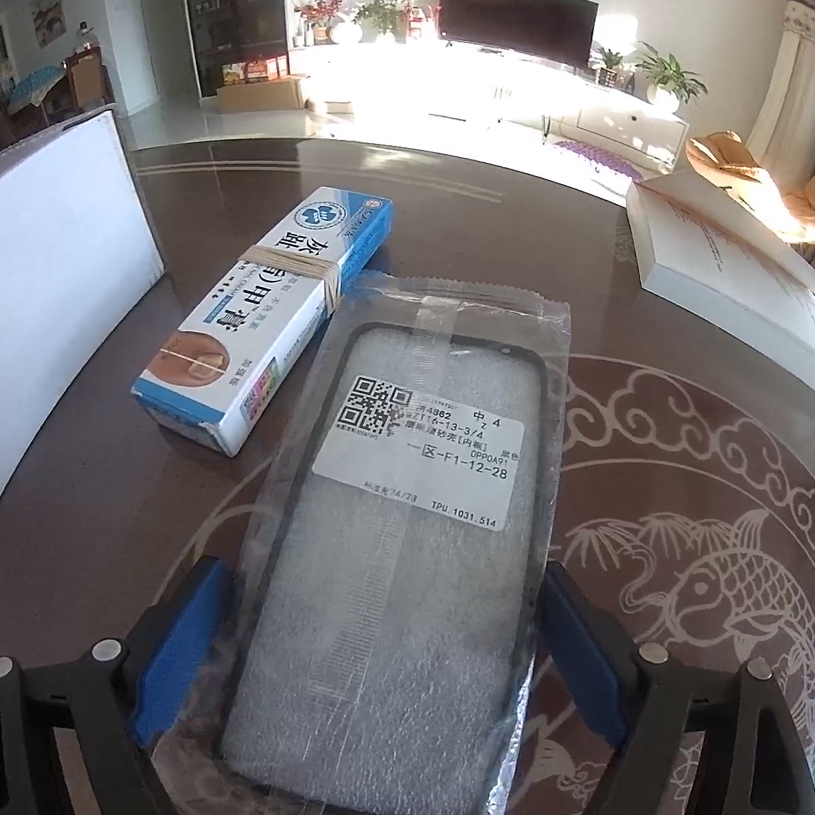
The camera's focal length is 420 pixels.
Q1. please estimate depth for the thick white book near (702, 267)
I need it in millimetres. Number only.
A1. 173

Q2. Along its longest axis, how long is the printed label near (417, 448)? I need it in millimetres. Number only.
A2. 59

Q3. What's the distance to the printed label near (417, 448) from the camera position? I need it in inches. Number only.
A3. 5.0

